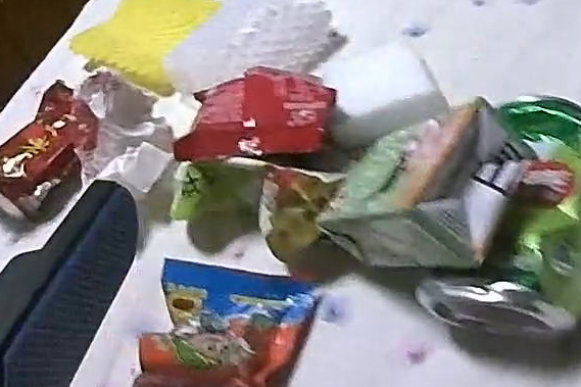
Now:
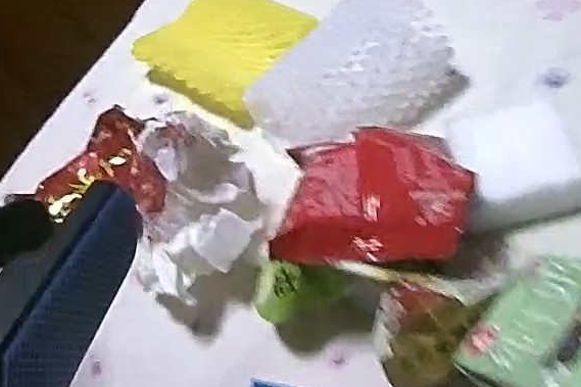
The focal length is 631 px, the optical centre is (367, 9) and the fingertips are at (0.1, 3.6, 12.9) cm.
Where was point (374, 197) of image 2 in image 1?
[254, 110]
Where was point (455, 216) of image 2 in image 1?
[318, 120]
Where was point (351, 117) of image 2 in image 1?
[248, 70]
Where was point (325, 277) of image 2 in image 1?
[222, 179]
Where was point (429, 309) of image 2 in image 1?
[296, 186]
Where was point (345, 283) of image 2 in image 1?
[239, 185]
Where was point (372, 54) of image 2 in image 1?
[263, 21]
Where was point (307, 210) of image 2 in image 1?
[203, 122]
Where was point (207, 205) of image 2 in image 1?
[131, 139]
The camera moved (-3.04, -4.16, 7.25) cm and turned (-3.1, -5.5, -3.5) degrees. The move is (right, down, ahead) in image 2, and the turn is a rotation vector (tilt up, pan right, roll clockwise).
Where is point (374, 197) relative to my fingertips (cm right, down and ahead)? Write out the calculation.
Match in image 1: (254, 110)
Lens distortion: small
Without the rotation = (254, 110) rotated by (3.1, 5.5, 3.5) degrees = (311, 69)
Disparity in y = 69 − 197 = -128 px
Pixels from centre = 69 − 9 = 60 px
Depth = (focal length × move down − pixels from centre × move ahead) / disparity = (631 × (-4.16) − 60 × 7.25) / (-128) = (-2624.96 − 435) / (-128) = -3059.96 / (-128) = 23.9 cm
Right of the camera ≈ 0.3 cm
Down from the camera ≈ 7.4 cm
From the fingertips = (right, down, depth) − fingertips = (0.3, 7.4, 23.9) − (0.1, 3.6, 12.9) = (0.2, 3.8, 11.0) cm
Between the fingers? no
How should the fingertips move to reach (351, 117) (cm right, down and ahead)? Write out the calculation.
Match in image 1: (248, 70)
Lens distortion: small
Without the rotation = (248, 70) rotated by (3.1, 5.5, 3.5) degrees = (308, 30)
Disparity in y = 30 − 117 = -87 px
Pixels from centre = 30 − 9 = 21 px
Depth = (focal length × move down − pixels from centre × move ahead) / disparity = (631 × (-4.16) − 21 × 7.25) / (-87) = (-2624.96 − 152.25) / (-87) = -2777.21 / (-87) = 31.9 cm
Right of the camera = (x − centre x) × depth / focal length = (351 − 367) × 31.9 / 631 = -0.8 cm
Down from the camera = (y − centre y) × depth / focal length = (117 − 9) × 31.9 / 631 = 5.5 cm
From the fingertips = (right, down, depth) − fingertips = (-0.8, 5.5, 31.9) − (0.1, 3.6, 12.9) = (-0.9, 1.9, 19.0) cm
Between the fingers? no
